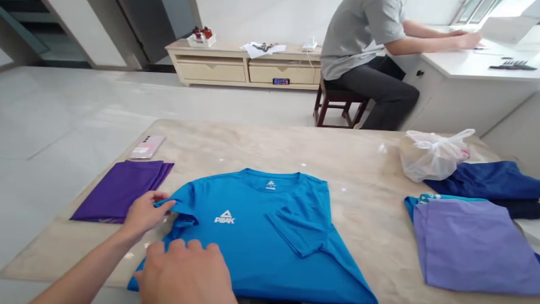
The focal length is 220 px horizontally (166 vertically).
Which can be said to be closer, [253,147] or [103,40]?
[253,147]

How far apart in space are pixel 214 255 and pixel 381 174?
0.586 m

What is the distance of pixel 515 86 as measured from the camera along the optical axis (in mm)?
785

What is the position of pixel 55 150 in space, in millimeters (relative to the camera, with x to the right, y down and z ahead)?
(-1437, -18, 1593)

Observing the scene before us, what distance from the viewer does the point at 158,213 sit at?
49.0cm

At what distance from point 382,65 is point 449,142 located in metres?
0.926

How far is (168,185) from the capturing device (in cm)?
67.1

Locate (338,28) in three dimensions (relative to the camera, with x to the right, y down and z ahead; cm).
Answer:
(31.2, -74.2, 97.0)

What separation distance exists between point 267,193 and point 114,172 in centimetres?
48.1

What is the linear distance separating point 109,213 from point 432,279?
77.4cm

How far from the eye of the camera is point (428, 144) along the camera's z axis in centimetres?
60.2

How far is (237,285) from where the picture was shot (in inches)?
17.96

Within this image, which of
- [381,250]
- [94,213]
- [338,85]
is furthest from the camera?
[338,85]

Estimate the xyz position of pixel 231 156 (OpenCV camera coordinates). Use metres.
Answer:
(-0.127, 0.021, 0.768)

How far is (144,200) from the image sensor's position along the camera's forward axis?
51.9 cm

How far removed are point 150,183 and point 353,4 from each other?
46.07 inches

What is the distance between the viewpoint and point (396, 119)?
1.004 meters

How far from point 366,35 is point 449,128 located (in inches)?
27.32

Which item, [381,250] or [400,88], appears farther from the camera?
[400,88]

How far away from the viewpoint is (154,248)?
11.35 inches

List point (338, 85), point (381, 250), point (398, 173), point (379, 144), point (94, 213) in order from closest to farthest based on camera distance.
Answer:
point (381, 250)
point (94, 213)
point (398, 173)
point (379, 144)
point (338, 85)

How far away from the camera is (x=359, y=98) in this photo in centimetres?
118.6
